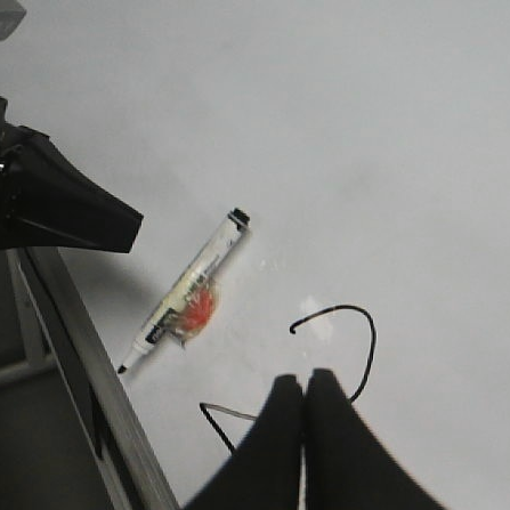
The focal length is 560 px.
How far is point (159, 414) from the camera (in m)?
0.378
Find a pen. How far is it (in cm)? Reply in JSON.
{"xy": [193, 282], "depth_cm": 37.1}
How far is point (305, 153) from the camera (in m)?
0.397
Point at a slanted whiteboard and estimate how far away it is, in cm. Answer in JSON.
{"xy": [446, 166], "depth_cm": 34.6}
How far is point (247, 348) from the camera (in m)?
0.365
